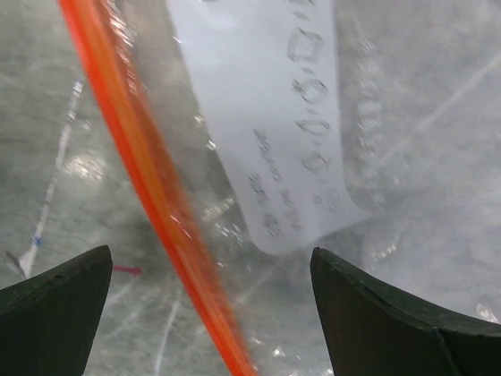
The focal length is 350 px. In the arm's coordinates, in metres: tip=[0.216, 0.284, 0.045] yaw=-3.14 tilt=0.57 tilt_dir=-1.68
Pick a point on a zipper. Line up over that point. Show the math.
Zipper: pixel (96, 27)
Where the gripper would land: (207, 228)
Error right in the image ≈ -0.037 m
Error up in the image ≈ 0.087 m
Image right, in the arm's axes = (cos(yaw), sin(yaw)) = (cos(-3.14), sin(-3.14)) = (-1.000, -0.002)
Image up, in the arm's axes = (-sin(yaw), cos(yaw)) = (0.002, -1.000)
Move = error right × image right + error up × image up = -0.037 × (-1.000, -0.002) + 0.087 × (0.002, -1.000) = (0.037, -0.087) m
Goal = tip + move = (0.216, 0.284) + (0.037, -0.087) = (0.253, 0.197) m
Distance to move = √(0.037² + (-0.087)²) = 0.095 m
Lined up before moving (within 0.02 m)? 0.095 ≥ 0.02, so no
